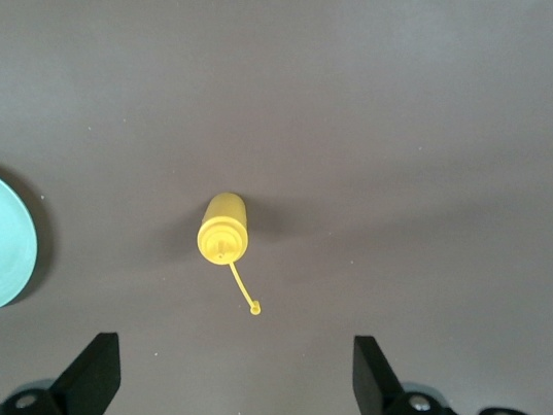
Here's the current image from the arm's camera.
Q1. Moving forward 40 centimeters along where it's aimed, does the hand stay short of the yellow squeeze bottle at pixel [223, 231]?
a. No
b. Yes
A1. a

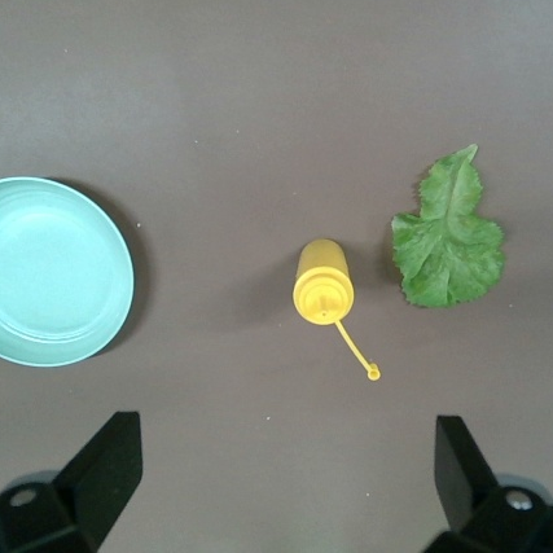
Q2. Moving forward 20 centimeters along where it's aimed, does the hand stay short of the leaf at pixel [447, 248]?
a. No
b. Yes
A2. b

